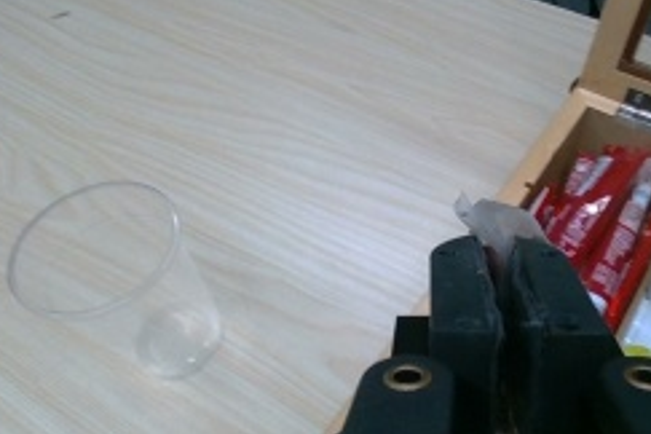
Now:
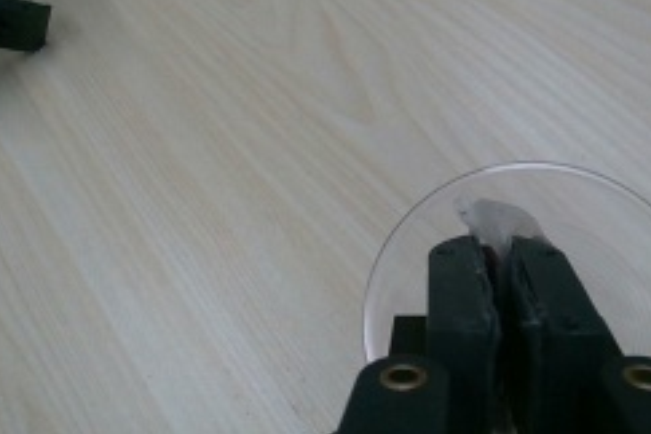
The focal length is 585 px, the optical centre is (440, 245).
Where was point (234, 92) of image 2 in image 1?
out of view
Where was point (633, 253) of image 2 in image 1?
[247, 248]
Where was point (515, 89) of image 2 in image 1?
[169, 177]
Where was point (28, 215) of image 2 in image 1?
out of view
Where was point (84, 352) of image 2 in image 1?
out of view
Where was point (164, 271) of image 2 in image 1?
out of view
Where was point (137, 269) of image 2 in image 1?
out of view
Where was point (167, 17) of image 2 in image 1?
out of view
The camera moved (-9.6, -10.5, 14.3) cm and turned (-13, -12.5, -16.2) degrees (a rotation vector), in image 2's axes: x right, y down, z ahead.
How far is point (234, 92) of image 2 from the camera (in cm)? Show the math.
Match in image 1: out of view, so can't triangulate
Depth by eye ≈ 25.9 cm
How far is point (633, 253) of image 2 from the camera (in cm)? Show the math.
Match in image 1: (247, 248)
Lens distortion: small
Corrected for the turn = (247, 248) rotated by (13, 12.5, 16.2) degrees = (401, 81)
Parallax in x = 401 - 633 = -232 px
Pixels from centre = 401 - 440 = -39 px
Depth = (focal length · move right - pixels from centre · move ahead) / parallax = (585 · (-9.6) - (-39) · 14.3) / (-232) = (-5616 - (-557.7)) / (-232) = -5058.3 / (-232) = 21.8 cm
